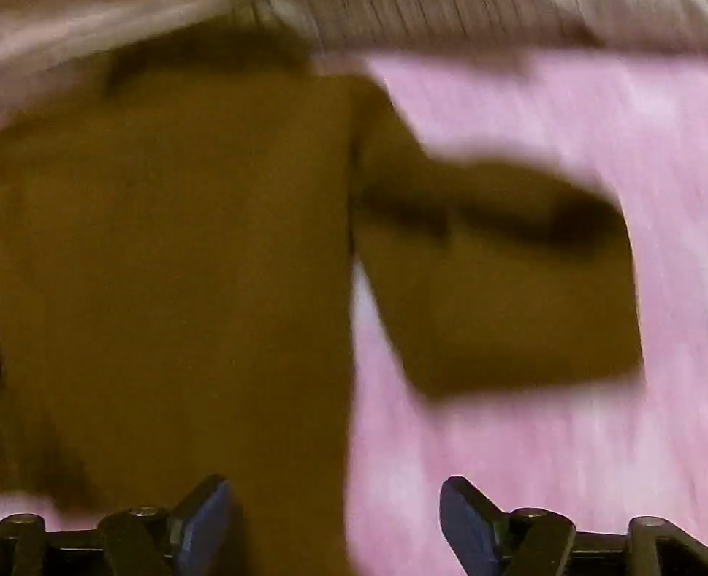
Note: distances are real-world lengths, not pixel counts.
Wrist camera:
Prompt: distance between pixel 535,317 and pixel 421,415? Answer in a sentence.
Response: The real-world distance between pixel 535,317 and pixel 421,415 is approximately 74 mm.

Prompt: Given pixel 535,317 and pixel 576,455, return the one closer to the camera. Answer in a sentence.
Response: Of pixel 576,455 and pixel 535,317, the one nearer the lens is pixel 576,455.

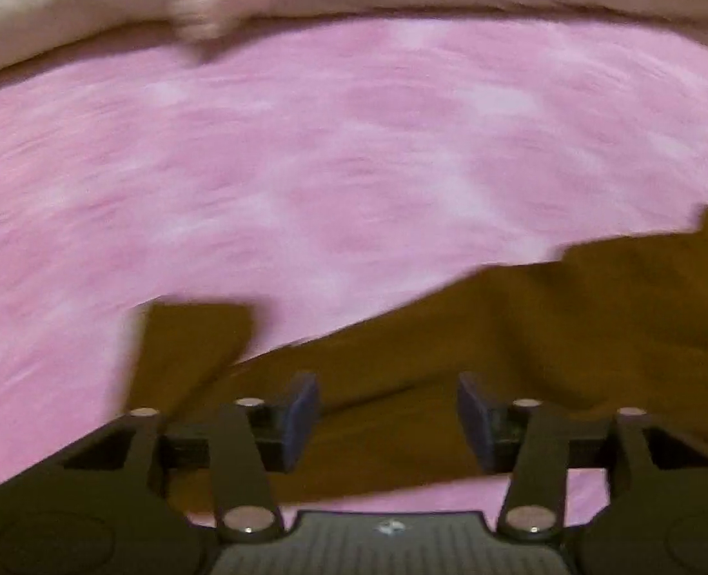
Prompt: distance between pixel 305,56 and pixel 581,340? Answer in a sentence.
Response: The real-world distance between pixel 305,56 and pixel 581,340 is approximately 384 mm.

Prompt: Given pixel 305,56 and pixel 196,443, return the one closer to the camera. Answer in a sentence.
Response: Of pixel 196,443 and pixel 305,56, the one nearer the lens is pixel 196,443.

